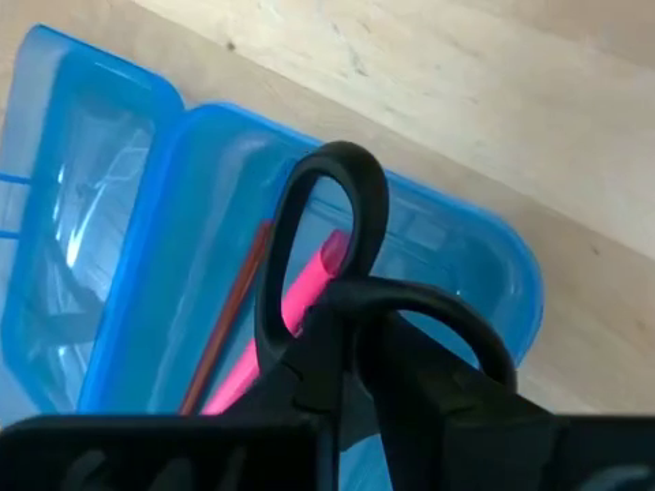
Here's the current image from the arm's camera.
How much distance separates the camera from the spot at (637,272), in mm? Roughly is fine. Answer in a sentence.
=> The distance from the camera to the spot at (637,272) is 140 millimeters.
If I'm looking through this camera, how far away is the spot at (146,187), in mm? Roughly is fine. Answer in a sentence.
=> From the viewpoint of this photo, the spot at (146,187) is 226 millimeters away.
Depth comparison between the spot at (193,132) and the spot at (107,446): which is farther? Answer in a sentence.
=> Between the spot at (193,132) and the spot at (107,446), the greater distance from the camera belongs to the spot at (193,132).
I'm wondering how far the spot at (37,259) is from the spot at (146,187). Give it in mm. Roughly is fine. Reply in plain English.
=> Straight-line distance, the spot at (146,187) to the spot at (37,259): 118 millimeters.
